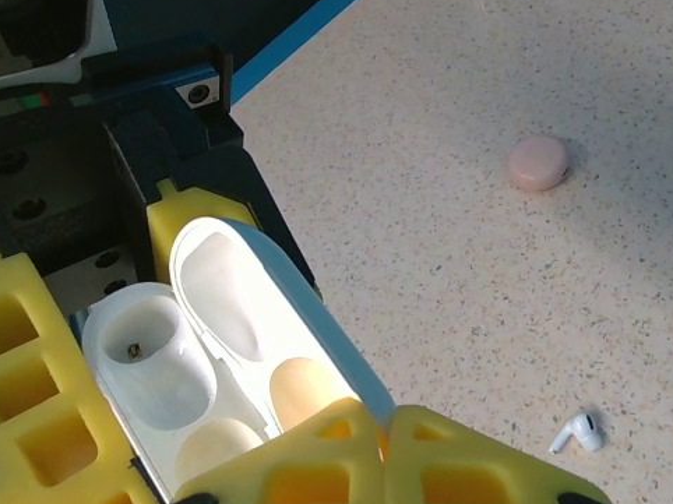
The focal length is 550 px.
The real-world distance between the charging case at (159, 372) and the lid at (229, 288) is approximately 2.0 centimeters.
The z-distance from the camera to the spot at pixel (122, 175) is 12.1 centimeters.
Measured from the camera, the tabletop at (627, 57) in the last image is 45.0 centimeters away.
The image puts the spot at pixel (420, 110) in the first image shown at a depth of 53.6 centimeters.
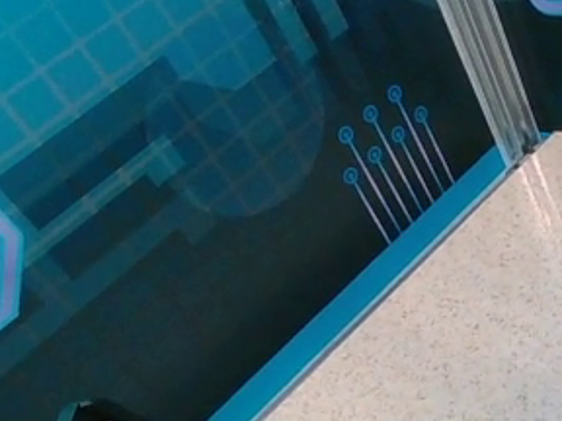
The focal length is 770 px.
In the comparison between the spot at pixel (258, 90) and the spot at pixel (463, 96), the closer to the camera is the spot at pixel (258, 90).
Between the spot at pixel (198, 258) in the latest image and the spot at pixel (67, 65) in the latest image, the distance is 19.9 centimeters.
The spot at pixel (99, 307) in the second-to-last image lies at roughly 10.7 centimeters from the camera.
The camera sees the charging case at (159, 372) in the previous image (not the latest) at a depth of 10.5 centimeters.
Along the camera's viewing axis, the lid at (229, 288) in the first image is 10.6 centimeters out.
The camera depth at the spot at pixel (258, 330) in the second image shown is 79.1 centimeters.
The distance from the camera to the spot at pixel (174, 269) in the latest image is 73.5 centimeters.
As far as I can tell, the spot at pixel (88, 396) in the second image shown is 71.1 centimeters from the camera.
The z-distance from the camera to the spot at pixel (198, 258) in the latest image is 74.5 centimeters.
